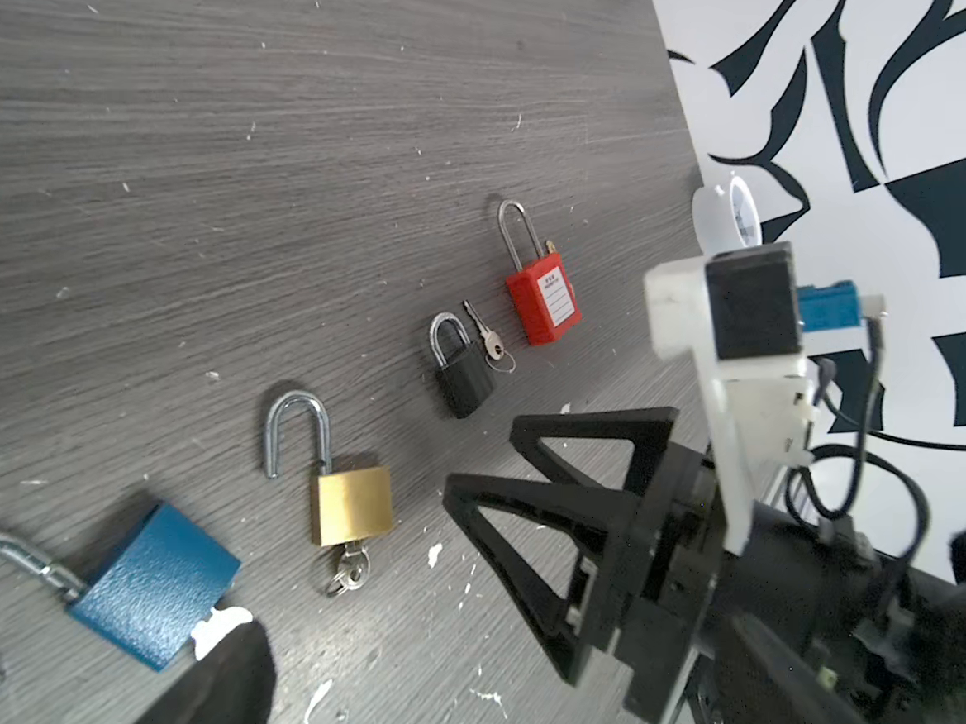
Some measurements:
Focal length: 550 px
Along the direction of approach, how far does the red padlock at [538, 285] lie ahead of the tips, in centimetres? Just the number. 26
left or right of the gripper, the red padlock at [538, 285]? right
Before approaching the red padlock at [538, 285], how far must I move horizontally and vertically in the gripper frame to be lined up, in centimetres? right 3 / down 4
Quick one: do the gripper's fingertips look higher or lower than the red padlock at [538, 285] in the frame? lower
